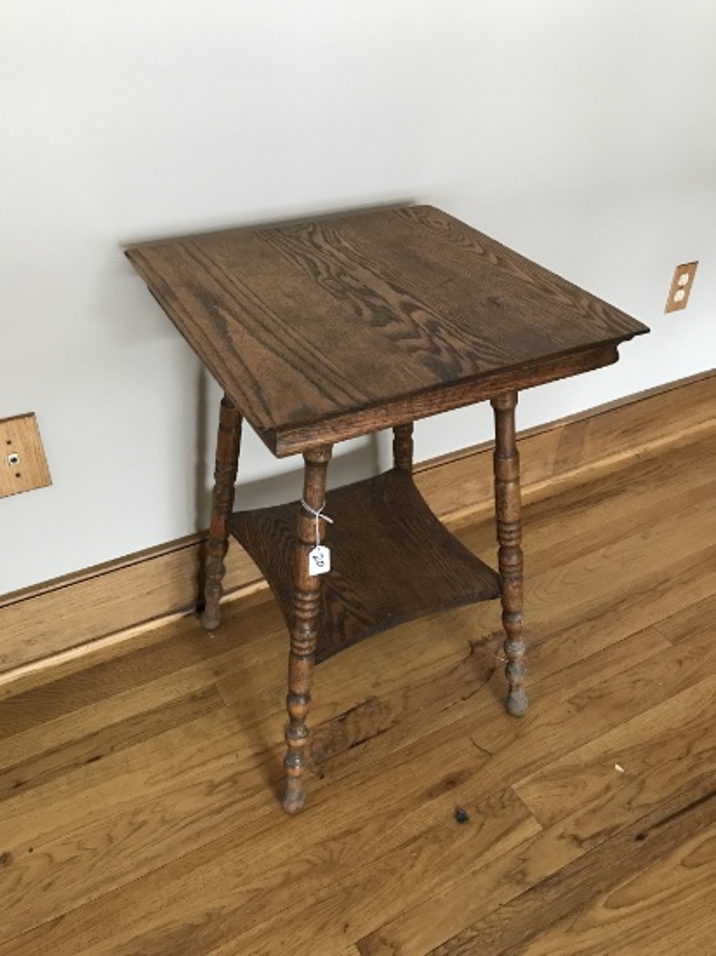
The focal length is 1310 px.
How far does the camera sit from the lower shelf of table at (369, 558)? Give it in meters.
2.23

